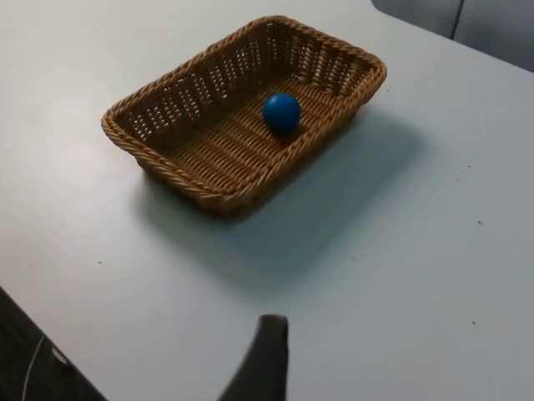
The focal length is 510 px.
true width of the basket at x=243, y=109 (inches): 7.2
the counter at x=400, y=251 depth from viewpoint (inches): 19.8
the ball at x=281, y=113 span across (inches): 1.8
